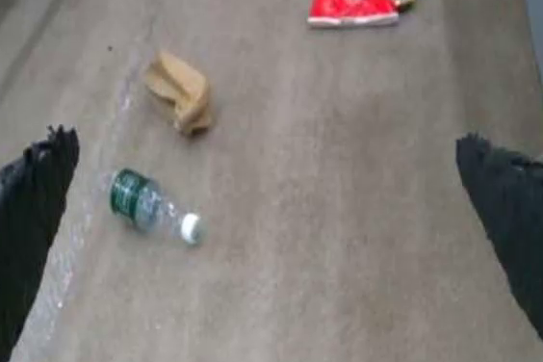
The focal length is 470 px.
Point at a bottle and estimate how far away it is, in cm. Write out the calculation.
Location: (140, 198)
Edges: (111, 181), (199, 241)
Span in pixels = √((199 − 111)² + (241 − 181)²) = 107 px
Real span ≈ 15.8 cm
Distance from the camera = focal length × real span ÷ span in pixels = 470 × 15.8 ÷ 107 = 69.4 cm
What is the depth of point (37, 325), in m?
0.701
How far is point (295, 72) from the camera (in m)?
0.868
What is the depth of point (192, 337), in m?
0.629
